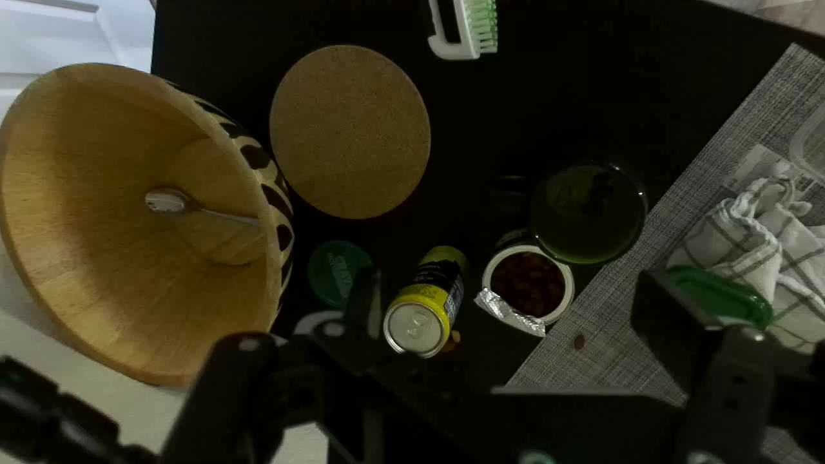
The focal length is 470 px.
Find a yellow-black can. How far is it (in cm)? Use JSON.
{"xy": [428, 303], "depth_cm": 38.9}
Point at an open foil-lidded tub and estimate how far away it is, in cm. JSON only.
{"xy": [529, 283], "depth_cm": 46.6}
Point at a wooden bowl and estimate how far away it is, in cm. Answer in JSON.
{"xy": [97, 290], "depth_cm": 52.3}
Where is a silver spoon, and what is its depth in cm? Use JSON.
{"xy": [167, 200], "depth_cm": 56.8}
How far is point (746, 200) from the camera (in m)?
0.412
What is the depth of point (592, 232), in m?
0.375
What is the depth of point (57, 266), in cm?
50.5
